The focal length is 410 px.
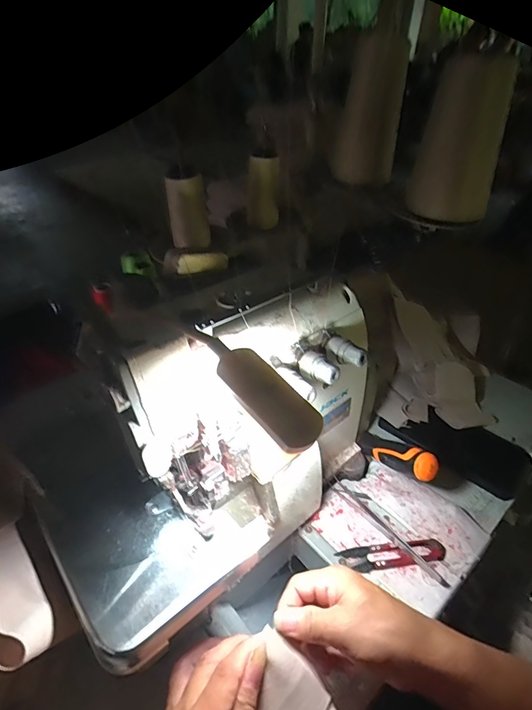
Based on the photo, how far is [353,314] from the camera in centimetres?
38.4

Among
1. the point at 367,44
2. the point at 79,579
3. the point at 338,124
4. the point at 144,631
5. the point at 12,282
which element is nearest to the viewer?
the point at 144,631

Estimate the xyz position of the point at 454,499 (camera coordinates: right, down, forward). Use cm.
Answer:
(21.1, 16.1, 45.6)

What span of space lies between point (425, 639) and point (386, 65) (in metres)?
0.582

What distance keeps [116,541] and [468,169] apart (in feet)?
1.763

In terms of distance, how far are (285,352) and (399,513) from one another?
22.9cm

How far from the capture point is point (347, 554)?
401mm

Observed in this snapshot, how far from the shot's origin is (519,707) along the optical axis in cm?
24.8

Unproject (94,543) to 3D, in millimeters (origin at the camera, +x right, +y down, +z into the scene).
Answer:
(-126, 139, 301)

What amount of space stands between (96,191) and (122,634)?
2.753 meters

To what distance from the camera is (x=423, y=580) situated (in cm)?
38.5

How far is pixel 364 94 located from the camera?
0.526 metres

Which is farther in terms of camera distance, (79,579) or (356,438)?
(356,438)

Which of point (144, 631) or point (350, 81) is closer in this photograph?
point (144, 631)

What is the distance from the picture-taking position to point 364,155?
565 mm

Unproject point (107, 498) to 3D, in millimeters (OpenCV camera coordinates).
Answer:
(-129, 116, 332)

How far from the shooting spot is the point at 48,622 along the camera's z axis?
272 millimetres

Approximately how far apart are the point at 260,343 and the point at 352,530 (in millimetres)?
232

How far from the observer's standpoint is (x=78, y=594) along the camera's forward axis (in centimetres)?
27.5

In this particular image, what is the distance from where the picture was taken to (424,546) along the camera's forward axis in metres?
0.410

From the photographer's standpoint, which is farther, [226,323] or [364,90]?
[364,90]

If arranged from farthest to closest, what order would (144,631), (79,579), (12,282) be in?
1. (12,282)
2. (79,579)
3. (144,631)

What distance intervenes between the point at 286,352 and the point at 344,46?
43.7 centimetres
